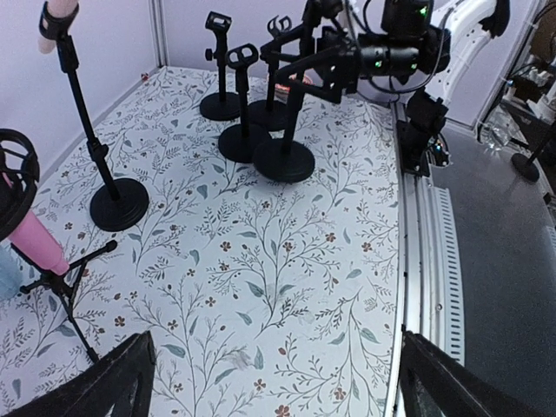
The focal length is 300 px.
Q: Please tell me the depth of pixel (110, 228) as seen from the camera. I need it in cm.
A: Roughly 43.8 cm from the viewpoint.
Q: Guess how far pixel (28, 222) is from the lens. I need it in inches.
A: 7.0 in or so.
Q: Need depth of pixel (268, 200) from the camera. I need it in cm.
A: That's 51.4 cm.
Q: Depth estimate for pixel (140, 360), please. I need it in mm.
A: I'd say 82 mm.
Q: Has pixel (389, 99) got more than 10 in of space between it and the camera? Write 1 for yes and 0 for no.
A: 1
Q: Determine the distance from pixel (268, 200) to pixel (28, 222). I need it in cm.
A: Somewhere around 38.4 cm.
